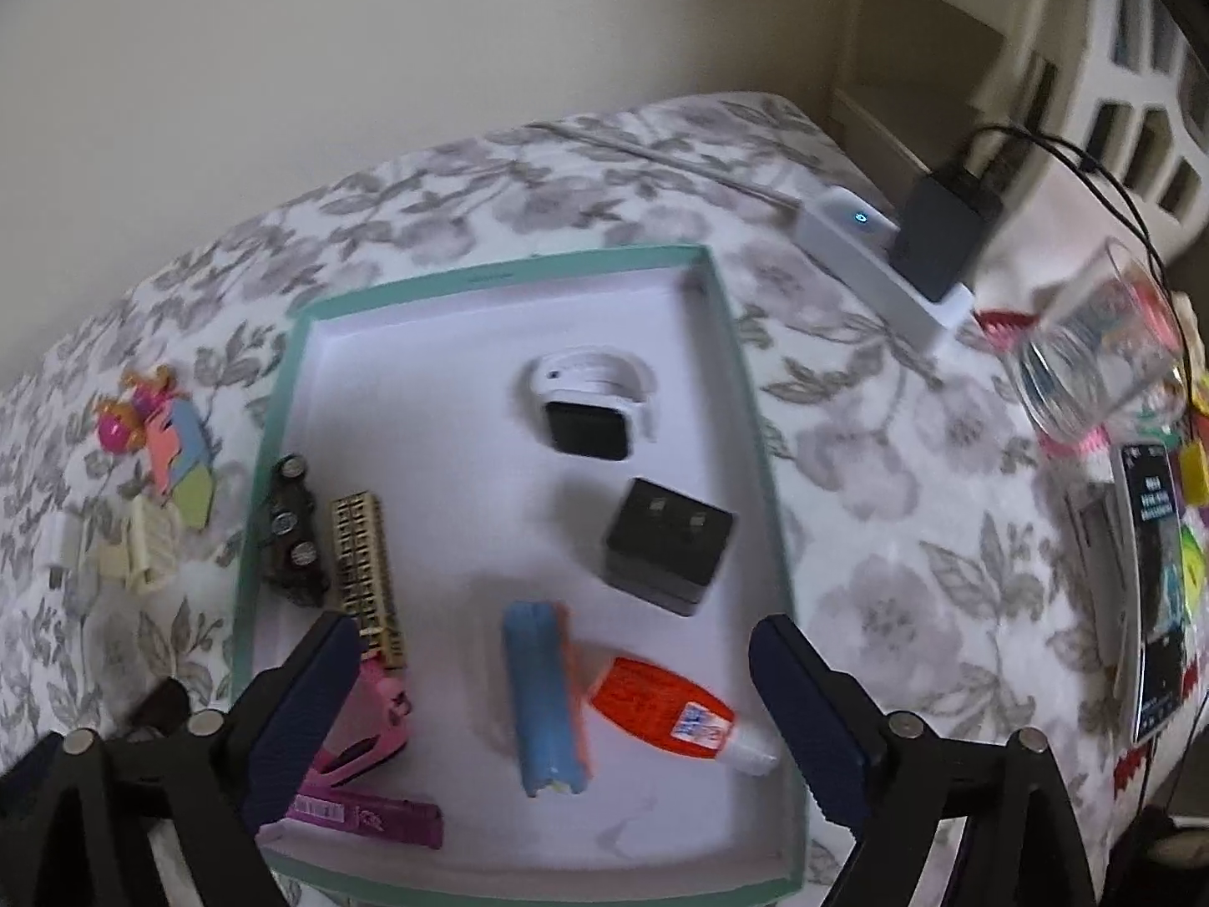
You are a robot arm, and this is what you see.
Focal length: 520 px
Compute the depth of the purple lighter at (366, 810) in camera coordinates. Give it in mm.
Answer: Approximately 170 mm
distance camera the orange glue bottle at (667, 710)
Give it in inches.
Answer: Approximately 6.5 in
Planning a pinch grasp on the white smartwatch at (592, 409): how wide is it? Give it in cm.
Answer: Approximately 4.8 cm
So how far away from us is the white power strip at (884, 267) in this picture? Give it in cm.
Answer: Approximately 22.3 cm
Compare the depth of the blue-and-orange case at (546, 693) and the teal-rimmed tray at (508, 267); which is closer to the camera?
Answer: The blue-and-orange case
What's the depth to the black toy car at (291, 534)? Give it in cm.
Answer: Approximately 20.1 cm
